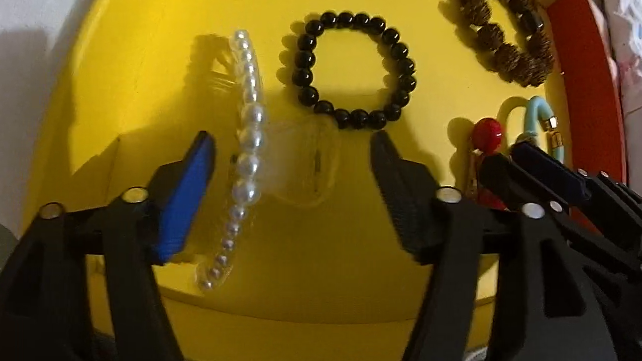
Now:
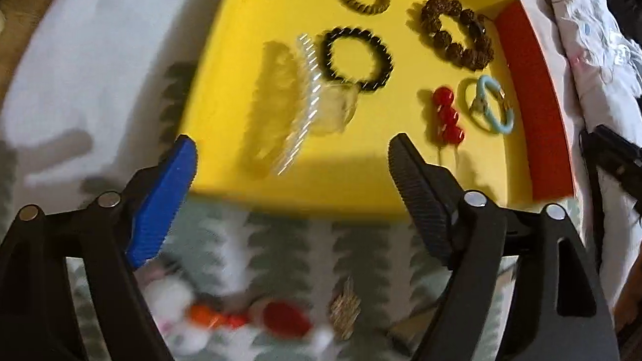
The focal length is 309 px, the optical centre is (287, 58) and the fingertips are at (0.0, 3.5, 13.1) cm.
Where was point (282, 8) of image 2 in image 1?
out of view
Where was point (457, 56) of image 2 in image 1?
[510, 64]
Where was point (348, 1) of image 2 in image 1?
out of view
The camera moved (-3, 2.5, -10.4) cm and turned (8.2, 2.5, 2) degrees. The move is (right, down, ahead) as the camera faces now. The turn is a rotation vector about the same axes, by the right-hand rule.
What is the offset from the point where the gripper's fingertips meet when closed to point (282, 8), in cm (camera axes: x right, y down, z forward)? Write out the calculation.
In image 1: out of view, so can't triangulate
Estimated depth: about 28.2 cm
Right of the camera = (x - centre x) * depth / focal length = (282 - 287) * 28.2 / 309 = -0.5 cm
Down from the camera = (y - centre y) * depth / focal length = (8 - 58) * 28.2 / 309 = -4.6 cm
Offset = (right, down, depth) - fingertips = (-0.5, -4.6, 28.2) - (0.0, 3.5, 13.1) = (-0.5, -8.1, 15.1) cm
Between the fingers? no
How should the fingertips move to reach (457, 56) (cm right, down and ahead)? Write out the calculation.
In image 1: (510, 64)
Lens distortion: significant, but it mostly cancels in the depth
With the camera's turn undone = (510, 64) rotated by (-8.2, -2.5, -2) degrees = (493, 100)
Disparity in y = 100 - 56 = 44 px
Pixels from centre = 100 - 58 = 42 px
Depth = (focal length * move down - pixels from centre * move ahead) / disparity = (309 * 2.5 - 42 * (-10.4)) / 44 = (772.5 - (-436.8)) / 44 = 1209.3 / 44 = 27.5 cm
Right of the camera: about 16.9 cm
Down from the camera: about -0.2 cm
Offset = (right, down, depth) - fingertips = (16.9, -0.2, 27.5) - (0.0, 3.5, 13.1) = (16.9, -3.7, 14.4) cm
Between the fingers? no
